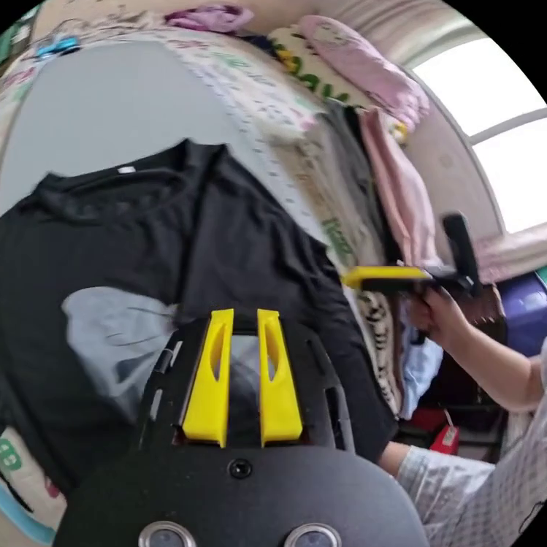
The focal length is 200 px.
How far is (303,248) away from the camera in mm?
318

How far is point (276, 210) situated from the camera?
319 mm

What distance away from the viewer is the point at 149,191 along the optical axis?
219mm

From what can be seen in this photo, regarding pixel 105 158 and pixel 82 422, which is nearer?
pixel 82 422

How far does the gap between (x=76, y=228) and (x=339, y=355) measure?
40.5cm

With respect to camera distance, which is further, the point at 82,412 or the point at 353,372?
the point at 353,372

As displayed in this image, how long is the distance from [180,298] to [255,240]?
12.9 cm

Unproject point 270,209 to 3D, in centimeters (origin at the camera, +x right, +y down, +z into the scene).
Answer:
(-0.3, -9.9, 31.4)

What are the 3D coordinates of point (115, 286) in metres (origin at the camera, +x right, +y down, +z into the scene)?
(-0.162, 0.008, 0.170)

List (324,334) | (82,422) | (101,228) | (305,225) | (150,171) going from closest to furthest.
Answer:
(82,422) < (101,228) < (150,171) < (324,334) < (305,225)

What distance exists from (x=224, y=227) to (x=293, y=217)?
143 mm

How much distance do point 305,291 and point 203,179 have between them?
0.218 meters

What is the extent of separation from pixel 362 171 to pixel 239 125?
0.883ft

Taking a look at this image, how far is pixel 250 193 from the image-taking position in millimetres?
302

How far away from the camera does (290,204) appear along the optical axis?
0.362 meters

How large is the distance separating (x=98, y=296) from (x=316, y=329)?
11.30 inches

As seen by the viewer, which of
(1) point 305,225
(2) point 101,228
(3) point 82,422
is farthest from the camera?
(1) point 305,225

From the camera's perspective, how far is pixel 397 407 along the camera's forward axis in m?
0.396

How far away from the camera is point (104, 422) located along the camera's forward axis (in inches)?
4.59

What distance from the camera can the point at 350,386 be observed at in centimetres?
30.6

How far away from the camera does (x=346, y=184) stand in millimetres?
421

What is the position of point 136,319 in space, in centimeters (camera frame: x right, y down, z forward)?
(-13.8, 4.3, 17.3)
